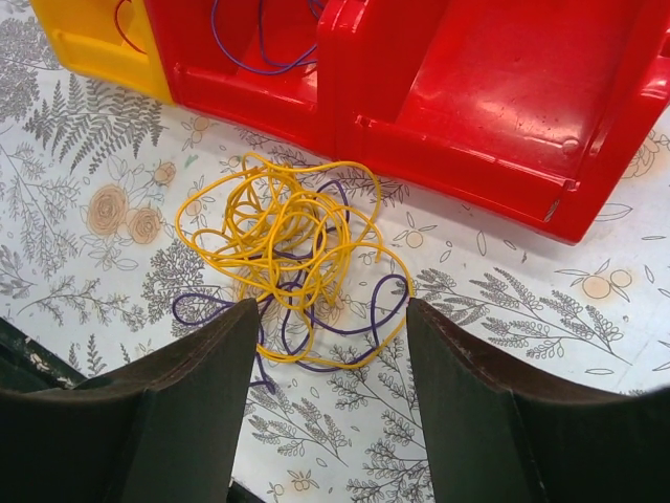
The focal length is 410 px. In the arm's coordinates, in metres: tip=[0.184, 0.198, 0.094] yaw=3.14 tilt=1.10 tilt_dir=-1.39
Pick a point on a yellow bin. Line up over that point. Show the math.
Yellow bin: pixel (82, 30)
Going straight down, the gripper lands at: (385, 318)
Error right in the image ≈ -0.204 m
Error up in the image ≈ 0.204 m
Image right, in the arm's axes = (cos(yaw), sin(yaw)) = (cos(3.14), sin(3.14)) = (-1.000, 0.002)
Image up, in the arm's axes = (-sin(yaw), cos(yaw)) = (-0.002, -1.000)
Move = error right × image right + error up × image up = -0.204 × (-1.000, 0.002) + 0.204 × (-0.002, -1.000) = (0.204, -0.204) m
Goal = tip + move = (0.184, 0.198) + (0.204, -0.204) = (0.388, -0.006) m
Length of the move = √(0.204² + (-0.204)²) = 0.288 m
Lined up already (within 0.02 m)? 0.288 ≥ 0.02, so no
